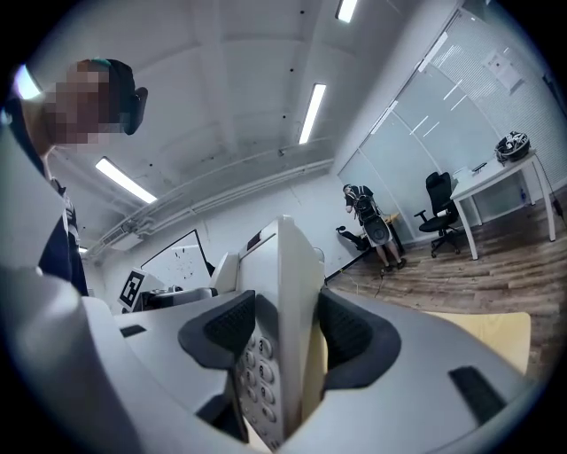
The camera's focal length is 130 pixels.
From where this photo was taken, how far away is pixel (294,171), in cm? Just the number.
334.4
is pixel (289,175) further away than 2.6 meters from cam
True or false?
true
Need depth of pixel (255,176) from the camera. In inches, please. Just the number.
150.7
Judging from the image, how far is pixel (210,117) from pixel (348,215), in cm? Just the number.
417.8
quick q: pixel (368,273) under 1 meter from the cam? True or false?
false
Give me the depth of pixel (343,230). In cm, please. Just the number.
335.5
